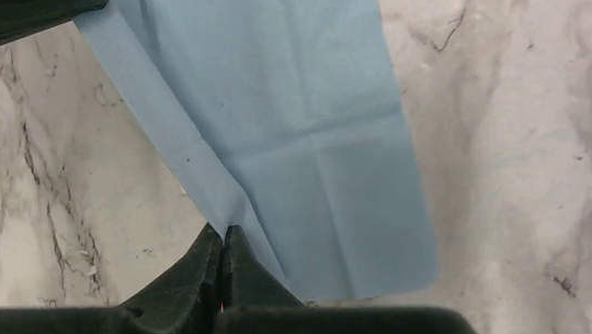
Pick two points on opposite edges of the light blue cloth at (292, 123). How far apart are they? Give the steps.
True span ≈ 8.5 cm
Endpoints: (167, 164), (398, 89)
Apparent span = √((398 − 167)² + (164 − 89)²) = 243 px
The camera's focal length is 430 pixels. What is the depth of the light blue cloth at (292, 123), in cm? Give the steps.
Depth = focal length × true span ÷ apparent span = 430 × 8.5 ÷ 243 = 15.0 cm
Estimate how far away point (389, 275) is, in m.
0.15
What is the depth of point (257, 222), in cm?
16.8
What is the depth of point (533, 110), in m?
0.13
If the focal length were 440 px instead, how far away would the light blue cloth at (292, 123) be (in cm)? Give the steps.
Depth = focal length × true span ÷ apparent span = 440 × 8.5 ÷ 243 = 15.4 cm
